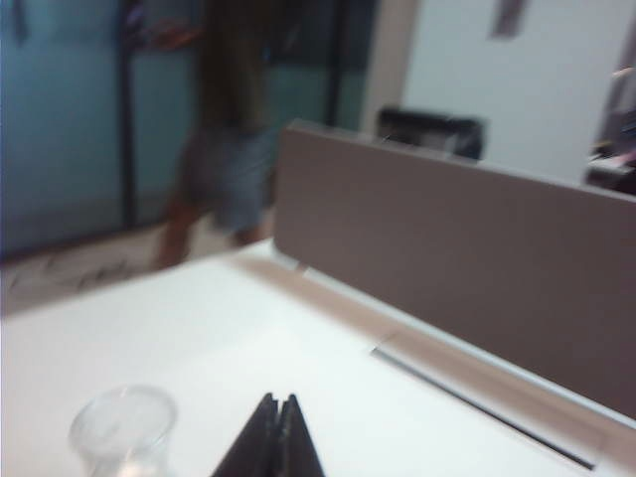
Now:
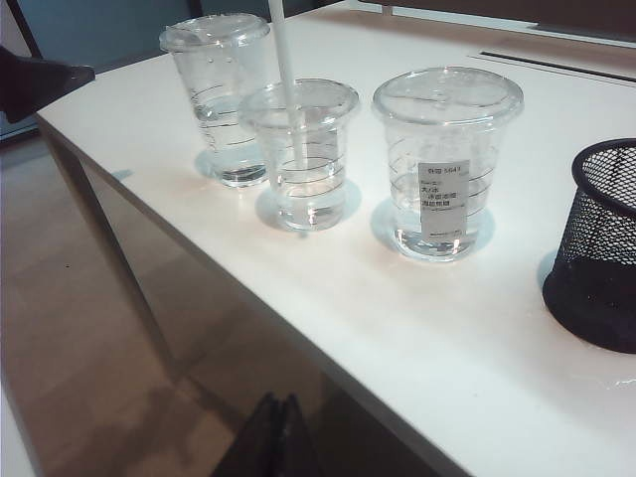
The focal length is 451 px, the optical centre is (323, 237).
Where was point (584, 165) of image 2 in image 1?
out of view
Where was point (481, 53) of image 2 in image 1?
[374, 349]
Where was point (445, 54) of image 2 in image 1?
[341, 343]
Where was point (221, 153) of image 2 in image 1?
out of view
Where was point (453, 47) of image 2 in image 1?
[349, 334]
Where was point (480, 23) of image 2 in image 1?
[373, 303]
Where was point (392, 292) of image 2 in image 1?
out of view
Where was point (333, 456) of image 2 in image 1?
out of view
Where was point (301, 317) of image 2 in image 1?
out of view
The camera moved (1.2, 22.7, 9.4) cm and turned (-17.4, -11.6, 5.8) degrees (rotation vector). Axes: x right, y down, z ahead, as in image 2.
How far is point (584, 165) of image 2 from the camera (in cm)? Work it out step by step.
Same point in image 1: out of view, so can't triangulate
Depth: about 26.7 cm
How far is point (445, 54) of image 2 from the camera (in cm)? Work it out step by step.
Same point in image 1: (341, 343)
Lens distortion: small
Without the rotation = (341, 343) rotated by (17.4, 11.6, -5.8) degrees = (437, 198)
Parallax in y = 198 - 54 = 144 px
Pixels from centre = 198 - 237 = -39 px
Depth = (focal length * move down - pixels from centre * move ahead) / parallax = (451 * 22.7 - (-39) * 9.4) / 144 = (10237.7 - (-366.6)) / 144 = 10604.3 / 144 = 73.6 cm
